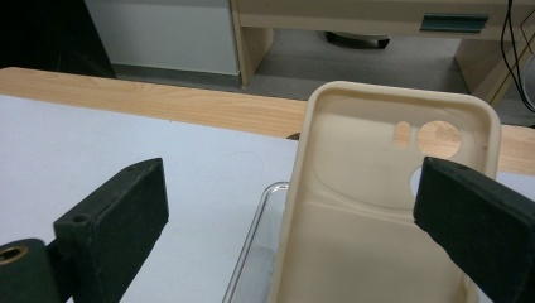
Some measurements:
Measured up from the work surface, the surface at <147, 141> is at 0 mm.
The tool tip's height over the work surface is 99 mm.
